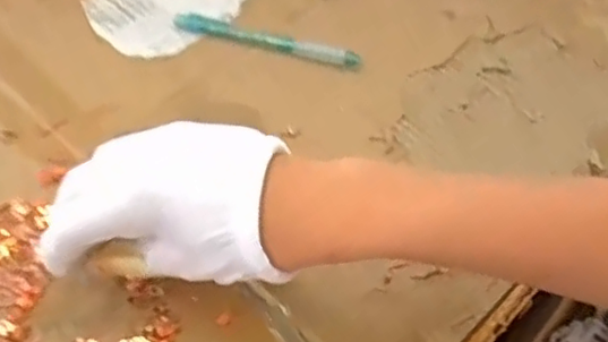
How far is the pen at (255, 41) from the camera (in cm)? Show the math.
Opposite edges: (175, 19), (361, 63)
Physical size across the view ≈ 13.3 cm
Apparent size = √((361 - 175)² + (63 - 19)²) = 191 px
Focal length ≈ 720 px
Depth = focal length · physical size / apparent size = 720 · 13.3 / 191 = 50.1 cm
